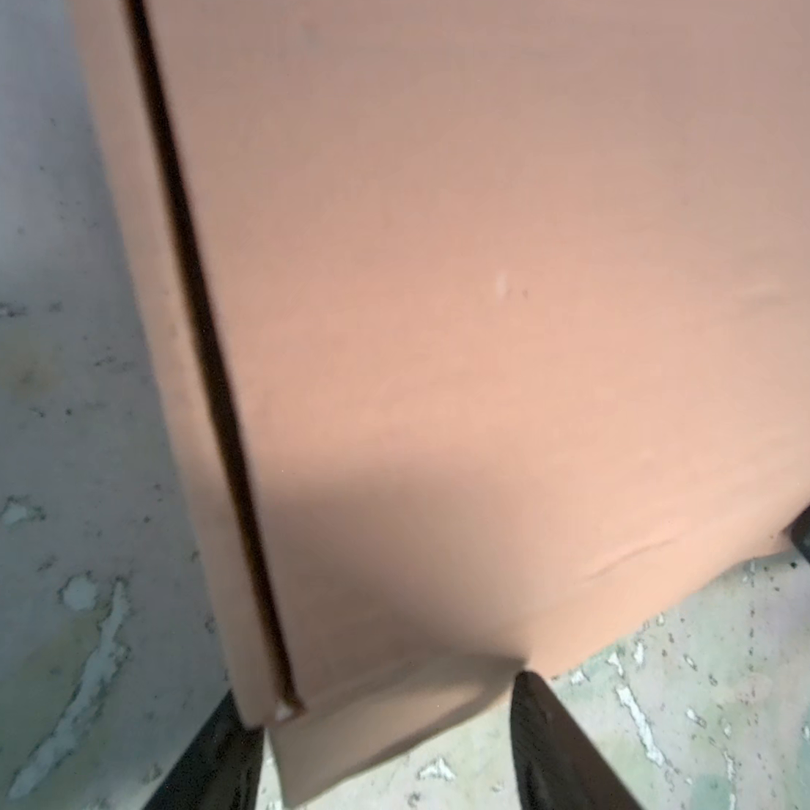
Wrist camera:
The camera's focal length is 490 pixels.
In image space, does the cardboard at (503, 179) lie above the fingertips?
Yes.
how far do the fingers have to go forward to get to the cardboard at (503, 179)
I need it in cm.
2.0 cm forward.
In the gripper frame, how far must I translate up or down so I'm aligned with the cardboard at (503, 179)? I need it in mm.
The gripper should go 83 mm up.
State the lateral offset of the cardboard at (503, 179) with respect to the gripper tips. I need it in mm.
Just about 19 mm right.
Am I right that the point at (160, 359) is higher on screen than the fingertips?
Yes.
